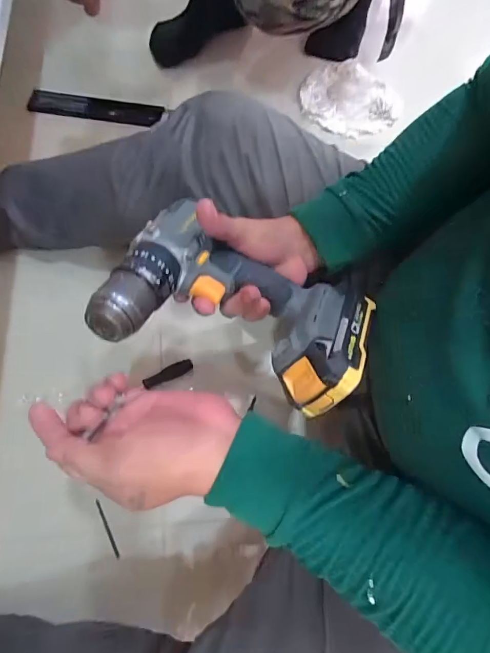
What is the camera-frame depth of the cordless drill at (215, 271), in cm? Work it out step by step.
Edge pixels: (124, 257), (361, 382)
True size parallel to the image plane ≈ 24.1 cm
Apparent size = √((361 − 124)² + (382 − 257)²) = 268 px
Focal length ≈ 390 px
Depth = focal length × true size ÷ apparent size = 390 × 24.1 ÷ 268 = 35.1 cm
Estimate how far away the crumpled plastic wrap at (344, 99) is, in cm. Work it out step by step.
Edge pixels: (298, 99), (400, 99)
True size parallel to the image plane ≈ 20.0 cm
Apparent size = 400 − 298 = 102 px
Depth = focal length × true size ÷ apparent size = 390 × 20.0 ÷ 102 = 76.5 cm
